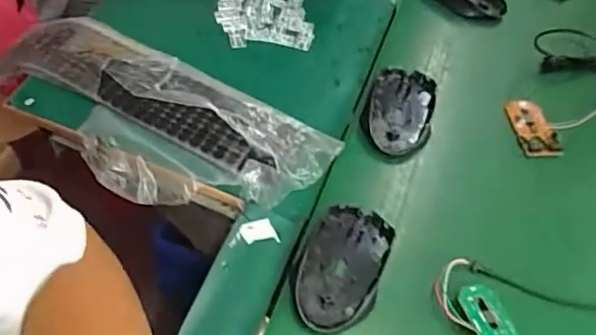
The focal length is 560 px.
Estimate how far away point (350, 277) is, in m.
0.436
